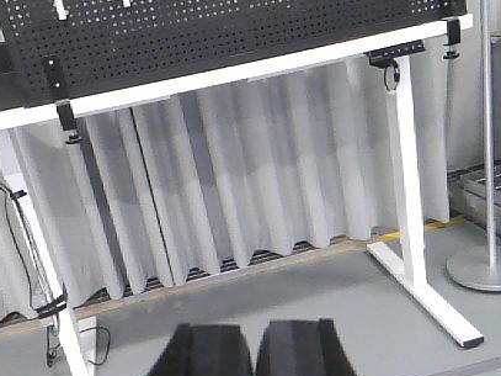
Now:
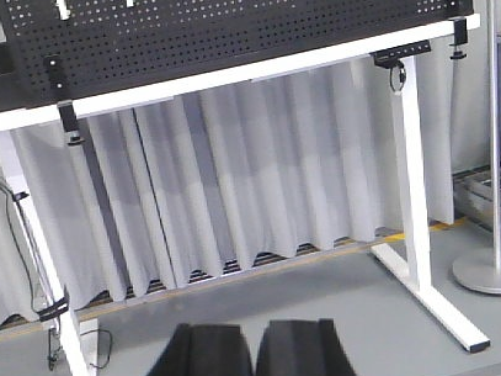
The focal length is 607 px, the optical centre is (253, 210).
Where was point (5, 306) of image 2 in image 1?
[4, 304]
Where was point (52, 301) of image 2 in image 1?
[50, 299]
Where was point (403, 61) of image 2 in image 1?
[397, 60]
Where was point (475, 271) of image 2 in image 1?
[470, 269]
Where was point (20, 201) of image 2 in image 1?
[18, 200]
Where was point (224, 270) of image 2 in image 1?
[222, 268]
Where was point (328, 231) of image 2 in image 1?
[324, 229]
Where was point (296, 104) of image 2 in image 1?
[292, 103]
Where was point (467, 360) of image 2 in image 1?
[460, 356]
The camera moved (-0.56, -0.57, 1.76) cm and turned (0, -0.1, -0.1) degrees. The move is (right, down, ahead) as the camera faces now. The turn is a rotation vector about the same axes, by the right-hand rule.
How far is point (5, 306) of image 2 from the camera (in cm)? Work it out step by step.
In image 1: (4, 304)
Lens distortion: small
Without the rotation = (4, 304) rotated by (0, 0.1, 0.1) degrees = (5, 303)
Disparity in y = 303 - 306 = -3 px, too small to triangulate
Depth ~ 211.1 cm
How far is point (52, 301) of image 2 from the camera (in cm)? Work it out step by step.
In image 1: (50, 299)
Lens distortion: small
Without the rotation = (50, 299) rotated by (0, 0.1, 0.1) degrees = (51, 299)
Disparity in y = 299 - 301 = -2 px, too small to triangulate
Depth ~ 159.1 cm
